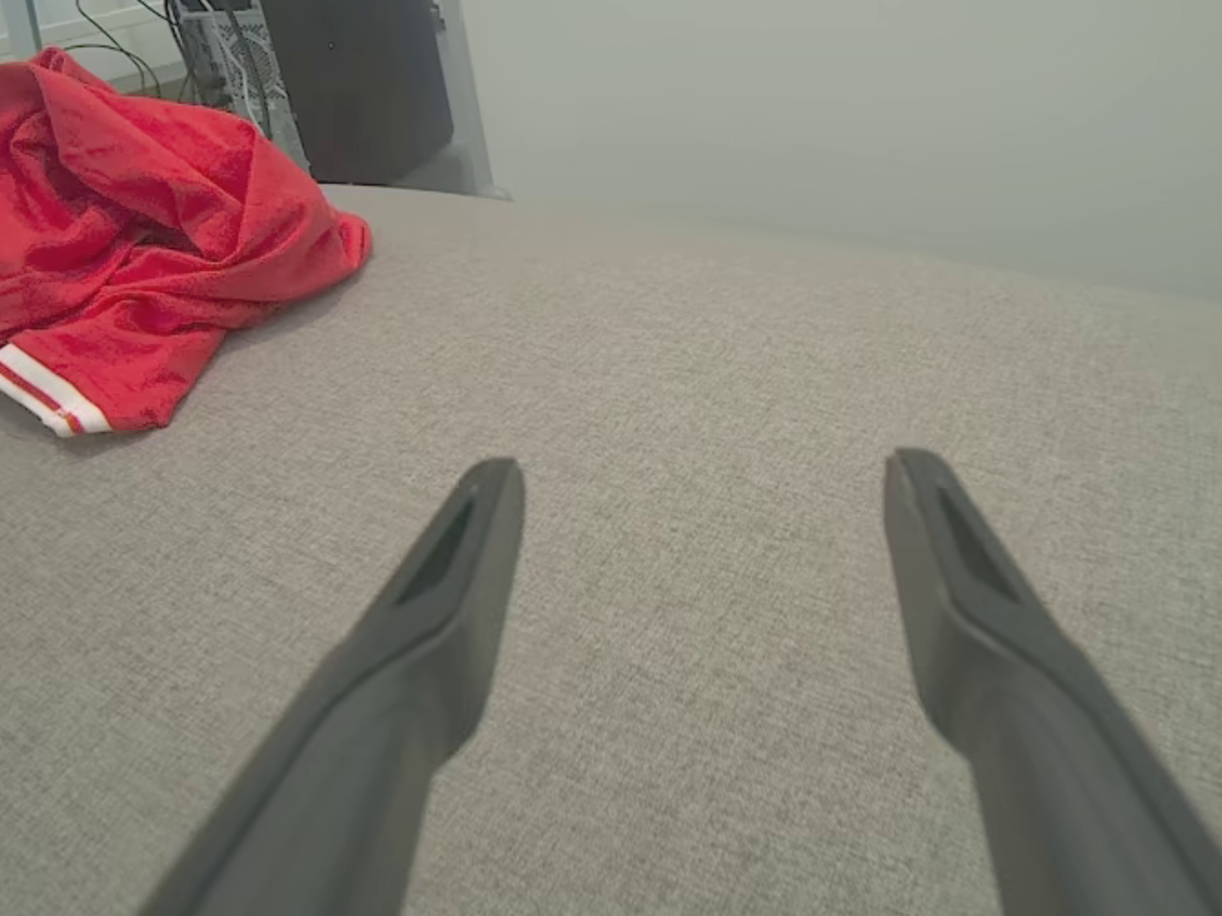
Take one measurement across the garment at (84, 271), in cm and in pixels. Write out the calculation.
Physical size ≈ 13.4 cm
Opposite edges: (31, 411), (151, 98)
Apparent size = √((151 - 31)² + (411 - 98)²) = 335 px
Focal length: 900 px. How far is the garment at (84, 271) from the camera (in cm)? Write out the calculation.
Depth = focal length · physical size / apparent size = 900 · 13.4 / 335 = 36.0 cm
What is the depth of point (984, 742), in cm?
7.7
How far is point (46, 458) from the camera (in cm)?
32.0
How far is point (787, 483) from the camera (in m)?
0.273
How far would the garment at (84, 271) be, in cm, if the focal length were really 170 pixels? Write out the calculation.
Depth = focal length · physical size / apparent size = 170 · 13.4 / 335 = 6.8 cm
